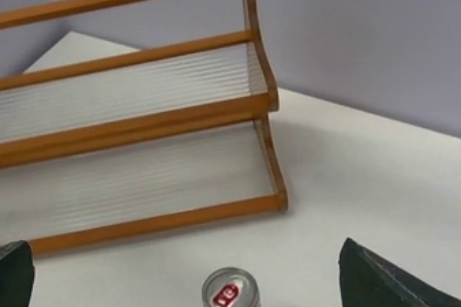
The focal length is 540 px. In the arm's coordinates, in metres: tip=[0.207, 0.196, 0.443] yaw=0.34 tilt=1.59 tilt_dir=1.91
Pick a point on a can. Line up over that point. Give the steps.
Can: pixel (232, 298)
Going straight down, the gripper lands: below the image
Gap right in the image ≈ -0.016 m
Gap up in the image ≈ 0.157 m
Image right, in the arm's axes = (cos(yaw), sin(yaw)) = (cos(0.34), sin(0.34)) = (0.943, 0.333)
Image up, in the arm's axes = (-sin(yaw), cos(yaw)) = (-0.333, 0.943)
Move = gap right × image right + gap up × image up = -0.016 × (0.943, 0.333) + 0.157 × (-0.333, 0.943) = (-0.067, 0.143) m
Goal = tip + move = (0.207, 0.196) + (-0.067, 0.143) = (0.140, 0.339) m
Distance to move = √((-0.067)² + 0.143²) = 0.158 m
Lined up already (within 0.02 m)? 0.158 ≥ 0.02, so no
